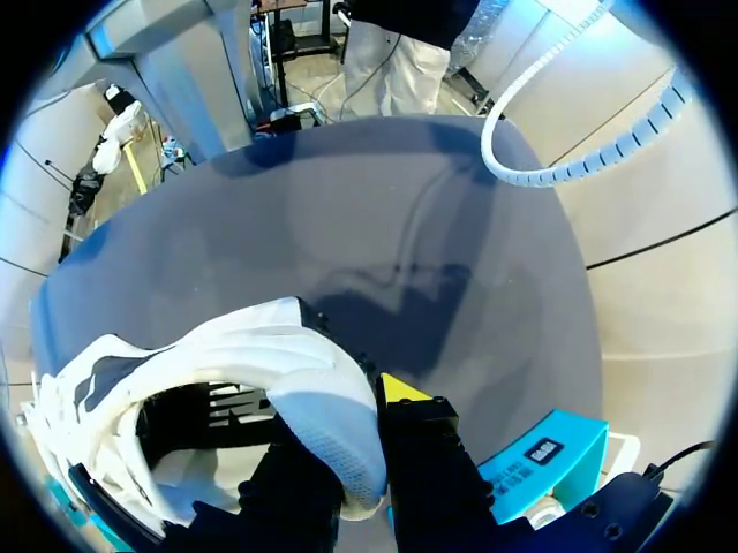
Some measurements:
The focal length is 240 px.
Input: What's the straight distance from the spot at (367, 105) over to the spot at (200, 234)?
1. 39 in
2. 83 in
Output: 1. 39 in
Input: What's the straight distance from the spot at (191, 188) over to the spot at (454, 305)?
1. 27 in
2. 39 in
3. 18 in
Output: 3. 18 in
Input: What's the straight distance from the spot at (542, 203) over to the spot at (294, 90)?
1. 68 in
2. 109 in
3. 174 in
Output: 1. 68 in
Input: For my depth test, please say which of the spot at (367, 105) and the spot at (542, 203) is the farther object.
1. the spot at (367, 105)
2. the spot at (542, 203)
Output: 1. the spot at (367, 105)
Input: Compared with the spot at (200, 234), is the spot at (441, 204) farther from the camera?
1. No
2. Yes
Output: 2. Yes
Input: Camera-to-spot at (191, 188) range?
1. 4 in
2. 12 in
3. 7 in
4. 2 in
Output: 2. 12 in
Input: Which has the larger depth value, the spot at (454, 305) or the spot at (294, 90)?
1. the spot at (454, 305)
2. the spot at (294, 90)
Output: 2. the spot at (294, 90)
